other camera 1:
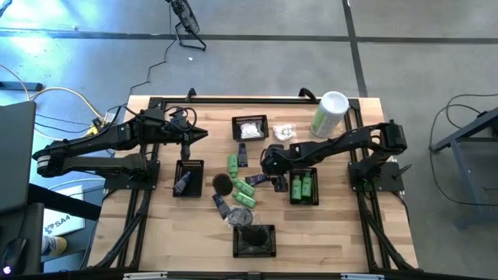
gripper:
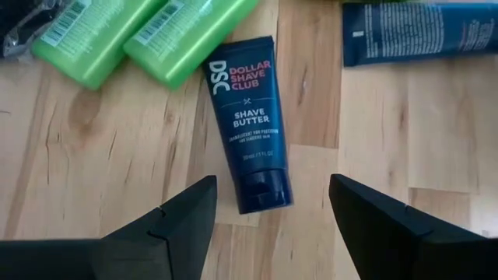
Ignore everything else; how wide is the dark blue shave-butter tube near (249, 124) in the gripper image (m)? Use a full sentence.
Width-wise, the dark blue shave-butter tube near (249, 124) in the gripper image comes in at 0.033 meters.
